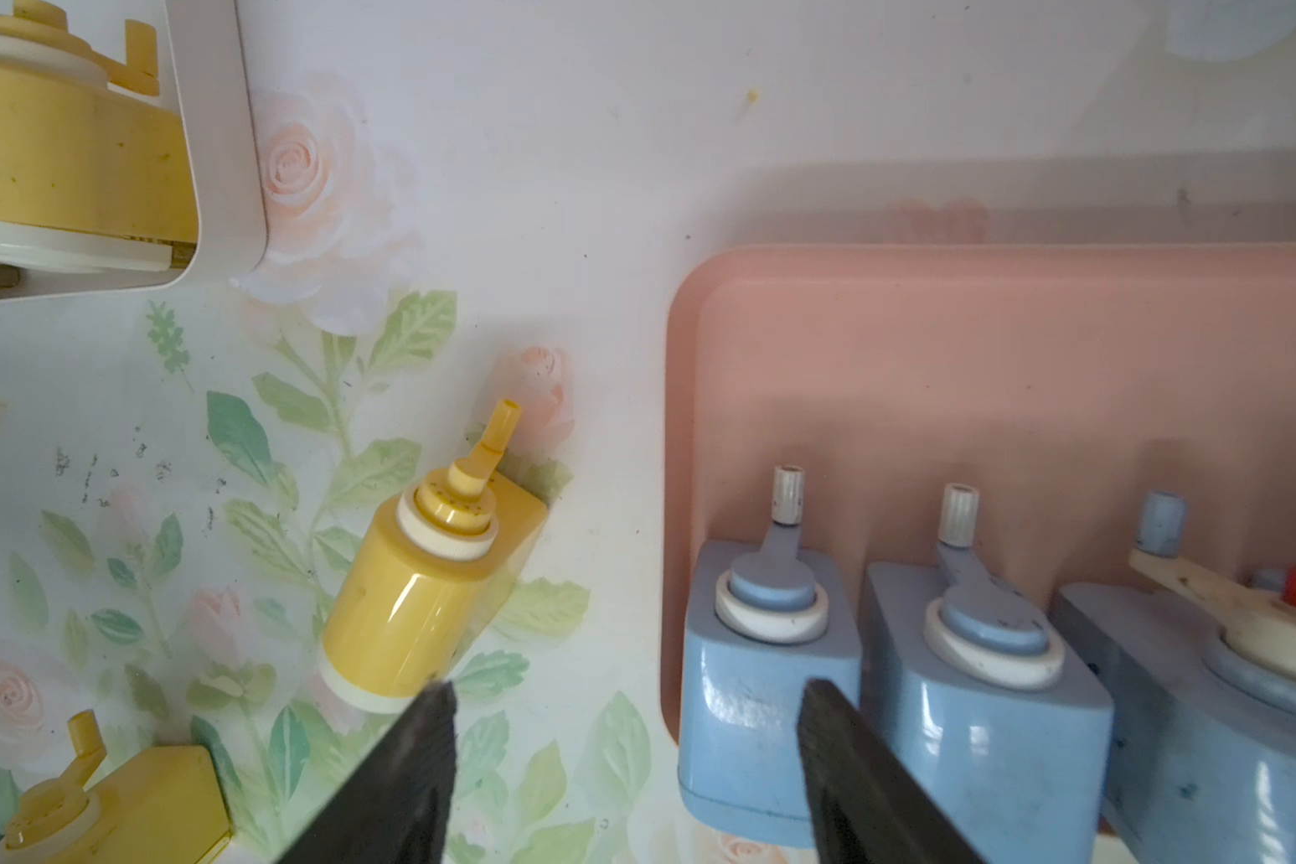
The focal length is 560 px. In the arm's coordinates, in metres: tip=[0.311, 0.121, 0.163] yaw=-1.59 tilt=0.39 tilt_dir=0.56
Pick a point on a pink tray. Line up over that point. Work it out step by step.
Pink tray: at (1069, 376)
Where the gripper would land: (706, 458)
Offset right in the image ≈ 0.132 m
Offset up in the image ≈ 0.039 m
Image right, in the arm's axes = (cos(yaw), sin(yaw)) = (cos(-1.59), sin(-1.59)) = (-0.019, -1.000)
Image up, in the arm's axes = (-sin(yaw), cos(yaw)) = (1.000, -0.019)
Move = offset right × image right + offset up × image up = 0.132 × (-0.019, -1.000) + 0.039 × (1.000, -0.019) = (0.036, -0.133) m
New position = tip + move = (0.311, 0.121) + (0.036, -0.133) = (0.347, -0.012) m
Length of the move = √(0.036² + (-0.133)²) = 0.138 m
Lined up to begin with (within 0.02 m)? 0.138 ≥ 0.02, so no
